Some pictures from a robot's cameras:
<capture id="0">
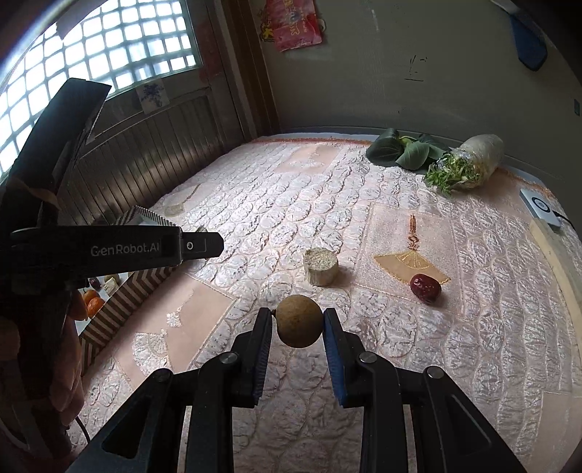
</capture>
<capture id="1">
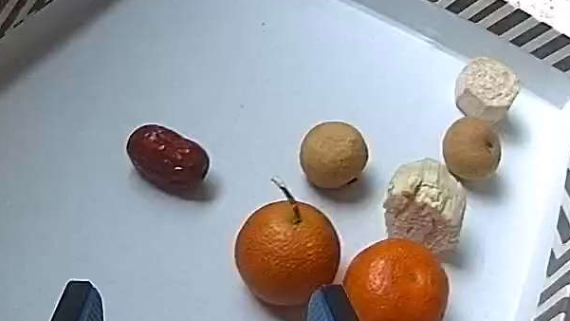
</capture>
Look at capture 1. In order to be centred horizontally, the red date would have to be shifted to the right.
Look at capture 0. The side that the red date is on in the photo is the right.
